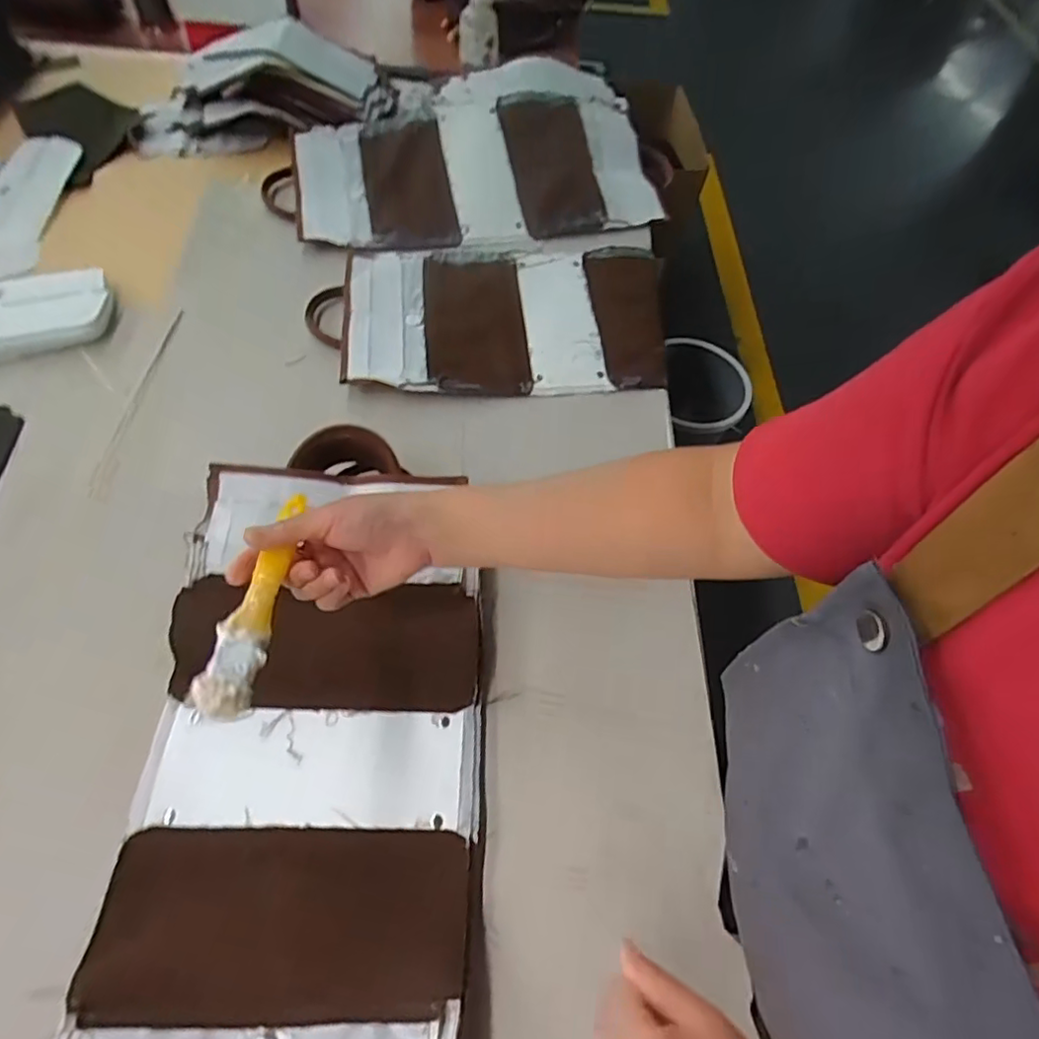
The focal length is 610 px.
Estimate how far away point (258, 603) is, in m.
0.362
